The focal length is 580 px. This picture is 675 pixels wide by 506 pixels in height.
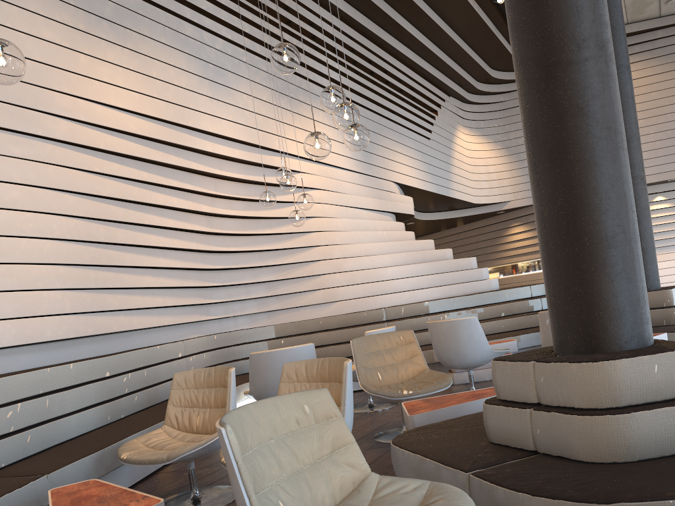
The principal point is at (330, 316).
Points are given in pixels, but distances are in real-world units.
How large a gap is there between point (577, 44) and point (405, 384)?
110 inches

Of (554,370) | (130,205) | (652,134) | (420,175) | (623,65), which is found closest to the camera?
(554,370)

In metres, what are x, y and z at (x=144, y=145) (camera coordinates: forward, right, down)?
(5.00, -1.60, -1.47)

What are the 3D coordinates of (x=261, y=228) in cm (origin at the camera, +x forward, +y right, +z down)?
(676, -81, -102)

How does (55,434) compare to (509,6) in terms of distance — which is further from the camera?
(55,434)

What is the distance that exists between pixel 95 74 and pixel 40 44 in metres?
0.46

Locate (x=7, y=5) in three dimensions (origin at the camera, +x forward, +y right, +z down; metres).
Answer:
(3.98, -2.21, -2.12)

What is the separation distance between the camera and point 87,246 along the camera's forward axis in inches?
176

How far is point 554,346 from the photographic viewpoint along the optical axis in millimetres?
2419

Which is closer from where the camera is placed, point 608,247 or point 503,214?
point 608,247

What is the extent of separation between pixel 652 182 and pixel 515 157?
10.00ft

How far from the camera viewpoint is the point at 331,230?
746 centimetres

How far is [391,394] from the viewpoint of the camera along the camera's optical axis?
402 centimetres

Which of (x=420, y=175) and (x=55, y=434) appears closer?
(x=55, y=434)

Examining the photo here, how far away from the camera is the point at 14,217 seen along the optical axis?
386cm

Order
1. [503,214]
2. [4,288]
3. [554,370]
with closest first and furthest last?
[554,370]
[4,288]
[503,214]

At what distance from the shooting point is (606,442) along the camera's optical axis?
2.01 m

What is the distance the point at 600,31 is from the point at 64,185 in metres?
3.61

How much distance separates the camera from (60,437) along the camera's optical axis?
3951 mm

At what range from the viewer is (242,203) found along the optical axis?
21.2 feet

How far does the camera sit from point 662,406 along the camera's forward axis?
79.0 inches

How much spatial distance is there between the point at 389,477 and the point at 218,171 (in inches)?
181

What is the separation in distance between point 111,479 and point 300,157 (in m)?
4.60
